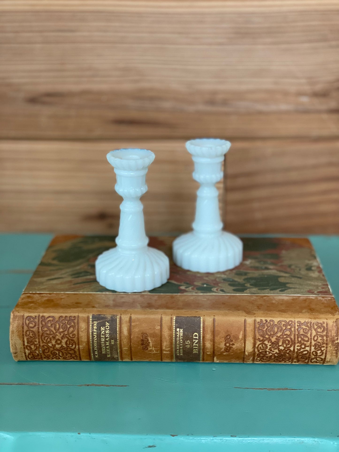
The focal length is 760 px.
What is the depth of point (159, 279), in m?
0.494
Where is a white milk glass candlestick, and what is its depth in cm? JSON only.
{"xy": [132, 233], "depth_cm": 49.7}
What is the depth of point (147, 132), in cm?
62.2
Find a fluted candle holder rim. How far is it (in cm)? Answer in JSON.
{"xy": [130, 158], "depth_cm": 48.9}
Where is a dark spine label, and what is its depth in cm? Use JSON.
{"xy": [187, 338], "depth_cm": 45.9}
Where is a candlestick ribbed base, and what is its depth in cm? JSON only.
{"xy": [132, 270], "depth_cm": 49.0}
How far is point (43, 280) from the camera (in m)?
0.506
